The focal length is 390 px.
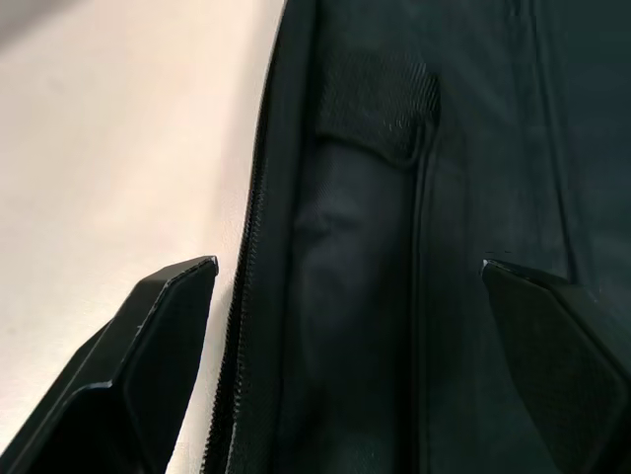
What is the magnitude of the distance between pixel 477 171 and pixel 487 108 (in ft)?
0.11

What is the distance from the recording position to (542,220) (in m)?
0.15

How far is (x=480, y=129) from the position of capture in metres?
0.15

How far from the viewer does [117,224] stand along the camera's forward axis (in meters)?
0.13

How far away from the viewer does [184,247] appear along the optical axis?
0.414 ft

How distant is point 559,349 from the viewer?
7.0 centimetres

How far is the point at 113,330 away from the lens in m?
0.07

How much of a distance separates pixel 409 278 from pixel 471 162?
2.22 inches

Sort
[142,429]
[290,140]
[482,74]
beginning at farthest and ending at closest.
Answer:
[482,74]
[290,140]
[142,429]

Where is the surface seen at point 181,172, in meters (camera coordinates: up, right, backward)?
(0.022, -0.047, -0.136)

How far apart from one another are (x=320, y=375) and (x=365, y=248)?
0.04m

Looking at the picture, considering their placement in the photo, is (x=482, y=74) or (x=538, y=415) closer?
(x=538, y=415)

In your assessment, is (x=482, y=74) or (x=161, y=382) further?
(x=482, y=74)

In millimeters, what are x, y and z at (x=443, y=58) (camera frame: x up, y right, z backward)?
(75, 54, -163)

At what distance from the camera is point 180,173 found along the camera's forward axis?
135 mm

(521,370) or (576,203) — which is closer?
(521,370)

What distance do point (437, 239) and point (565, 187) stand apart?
0.202ft

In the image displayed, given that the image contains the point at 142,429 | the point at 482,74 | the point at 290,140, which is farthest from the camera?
the point at 482,74

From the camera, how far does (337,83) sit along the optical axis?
138mm

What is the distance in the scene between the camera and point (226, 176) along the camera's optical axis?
0.445 ft

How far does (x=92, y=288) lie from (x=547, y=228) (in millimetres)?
160

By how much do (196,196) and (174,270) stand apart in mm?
53

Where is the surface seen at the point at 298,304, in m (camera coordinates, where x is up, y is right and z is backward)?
(-0.020, -0.005, -0.114)
